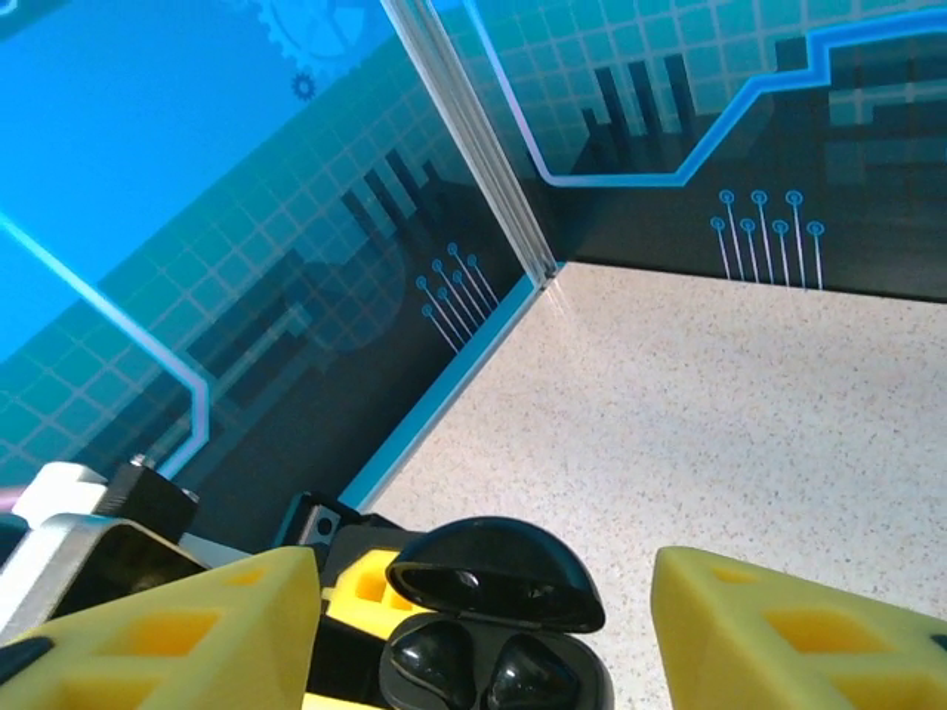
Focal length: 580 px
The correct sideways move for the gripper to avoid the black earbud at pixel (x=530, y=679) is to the left.
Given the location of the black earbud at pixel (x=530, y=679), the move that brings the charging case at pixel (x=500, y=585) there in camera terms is 6 millimeters right, 19 millimeters down and 5 millimeters back.
